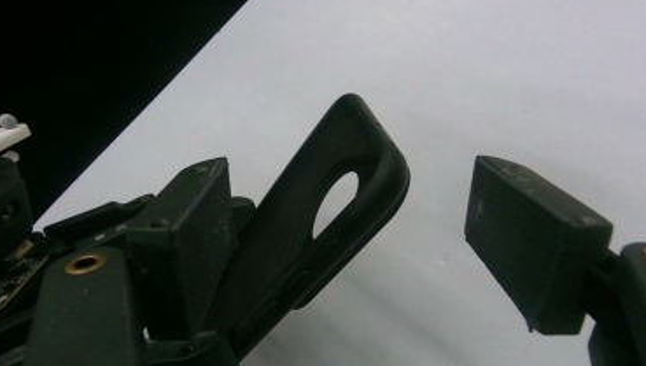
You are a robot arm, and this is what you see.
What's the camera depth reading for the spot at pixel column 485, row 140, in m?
About 0.251 m
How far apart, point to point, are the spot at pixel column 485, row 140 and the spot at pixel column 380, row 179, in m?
About 0.178 m
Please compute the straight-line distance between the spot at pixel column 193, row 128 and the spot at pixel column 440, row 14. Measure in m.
About 0.265 m
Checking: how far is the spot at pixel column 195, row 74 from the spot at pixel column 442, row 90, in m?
About 0.307 m
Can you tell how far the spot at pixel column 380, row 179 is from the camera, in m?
About 0.102 m
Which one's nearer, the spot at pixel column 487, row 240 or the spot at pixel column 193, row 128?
The spot at pixel column 487, row 240
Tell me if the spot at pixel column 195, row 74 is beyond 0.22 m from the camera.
Yes
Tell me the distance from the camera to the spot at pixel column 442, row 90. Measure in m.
About 0.290 m
